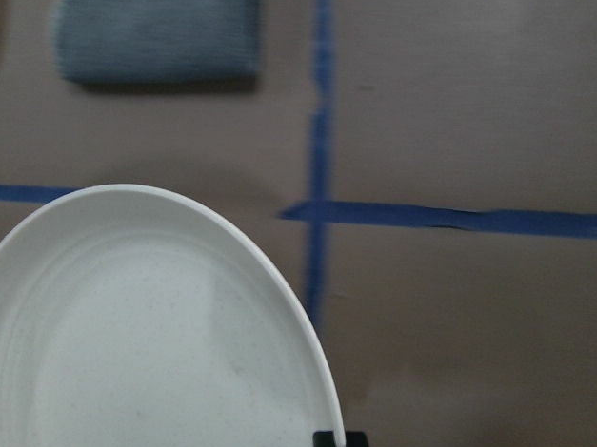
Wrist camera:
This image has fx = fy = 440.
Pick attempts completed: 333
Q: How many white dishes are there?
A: There is one white dish.
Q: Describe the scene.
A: A large white round dish fills the lower left of the view, resting on or above a brown surface. Blue tape lines cross on that surface, and a blurry grey-blue soft-looking object sits at the upper left.
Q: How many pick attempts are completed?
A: 333 pick attempts
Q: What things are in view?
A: A white round dish, a grey-blue folded cloth or pad, and blue tape lines on a brown surface are in view.
Q: how far is it point (169,249) to point (291,259)
I need it in inches. Number only.
A: 2.3
